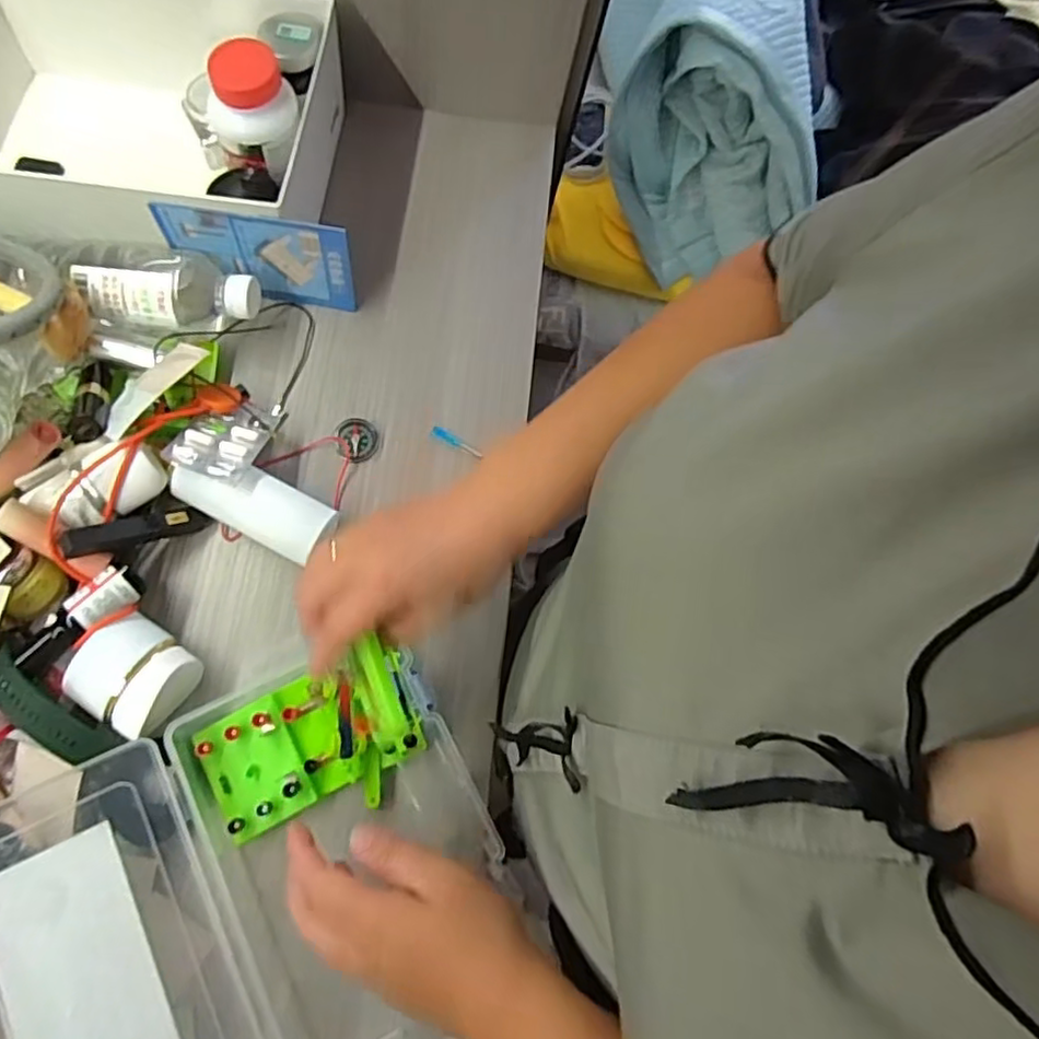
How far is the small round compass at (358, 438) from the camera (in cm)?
55.3
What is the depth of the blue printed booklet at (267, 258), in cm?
54.3
